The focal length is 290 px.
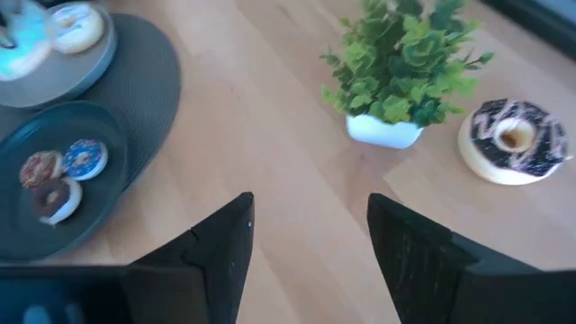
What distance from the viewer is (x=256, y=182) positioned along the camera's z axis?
31.0cm

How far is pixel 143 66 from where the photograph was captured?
1.314 ft

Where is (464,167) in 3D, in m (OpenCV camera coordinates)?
(0.170, 0.006, 0.279)

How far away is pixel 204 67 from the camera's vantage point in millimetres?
386

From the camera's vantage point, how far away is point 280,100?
34.6cm

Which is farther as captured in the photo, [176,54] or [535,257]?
[176,54]

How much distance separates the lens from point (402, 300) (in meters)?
0.082

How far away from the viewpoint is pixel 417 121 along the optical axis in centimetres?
22.1

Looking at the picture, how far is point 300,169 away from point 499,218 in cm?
18.7

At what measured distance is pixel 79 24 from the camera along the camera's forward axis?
41.3cm

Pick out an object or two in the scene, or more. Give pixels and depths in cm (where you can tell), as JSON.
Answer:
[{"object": "dark plate", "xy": [109, 193], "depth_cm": 32.4}, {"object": "chocolate donut", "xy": [513, 139], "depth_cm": 26.1}, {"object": "cream donut", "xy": [76, 28], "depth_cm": 41.1}, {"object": "grey plate", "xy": [91, 67], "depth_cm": 40.6}, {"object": "potted plant", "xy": [400, 67]}]

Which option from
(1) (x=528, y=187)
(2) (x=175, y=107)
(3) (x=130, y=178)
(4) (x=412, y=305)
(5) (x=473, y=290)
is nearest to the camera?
(5) (x=473, y=290)

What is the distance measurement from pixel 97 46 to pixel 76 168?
0.665 feet

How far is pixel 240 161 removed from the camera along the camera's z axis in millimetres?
323

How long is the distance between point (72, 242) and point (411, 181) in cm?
33.8

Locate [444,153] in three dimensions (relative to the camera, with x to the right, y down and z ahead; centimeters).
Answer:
(15.5, -0.8, 28.8)

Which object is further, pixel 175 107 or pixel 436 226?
pixel 175 107

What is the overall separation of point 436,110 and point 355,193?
11.2cm
